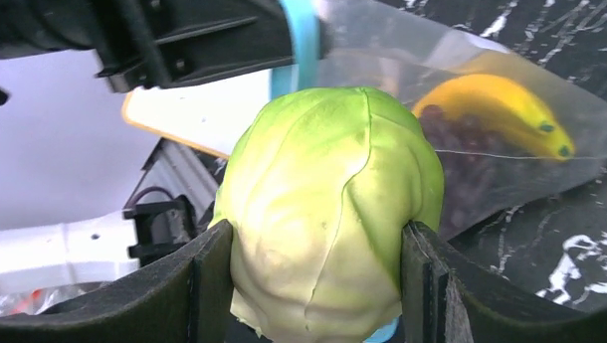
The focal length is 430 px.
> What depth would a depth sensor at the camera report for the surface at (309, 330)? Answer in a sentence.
The camera is 129 millimetres from the surface at (309, 330).
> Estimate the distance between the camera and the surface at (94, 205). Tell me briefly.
Somewhere near 794 millimetres.
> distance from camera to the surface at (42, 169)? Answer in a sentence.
It's roughly 709 millimetres from the lens.
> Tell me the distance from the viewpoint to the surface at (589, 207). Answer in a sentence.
I'd estimate 325 millimetres.
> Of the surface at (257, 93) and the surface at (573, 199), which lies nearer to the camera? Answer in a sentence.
That would be the surface at (573, 199).
